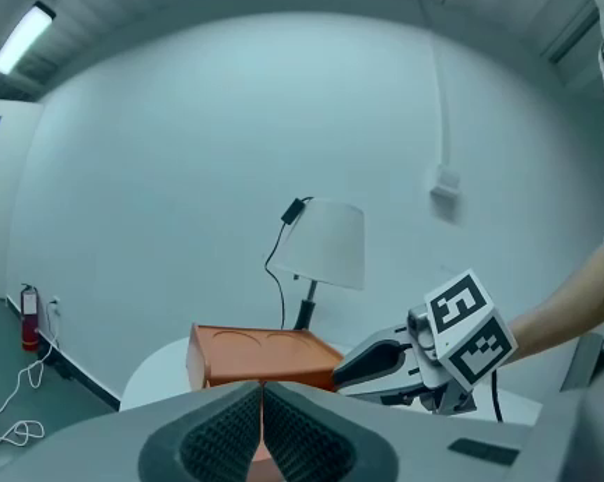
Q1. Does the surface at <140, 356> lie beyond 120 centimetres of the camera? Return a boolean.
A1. False

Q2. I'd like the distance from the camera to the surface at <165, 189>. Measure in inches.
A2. 29.0 inches.

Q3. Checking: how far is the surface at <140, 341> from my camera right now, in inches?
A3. 25.7 inches.

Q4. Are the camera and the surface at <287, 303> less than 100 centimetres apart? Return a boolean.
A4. True

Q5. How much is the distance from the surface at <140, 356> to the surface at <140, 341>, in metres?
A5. 0.075 metres.

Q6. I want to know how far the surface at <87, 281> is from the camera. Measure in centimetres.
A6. 70.8 centimetres.

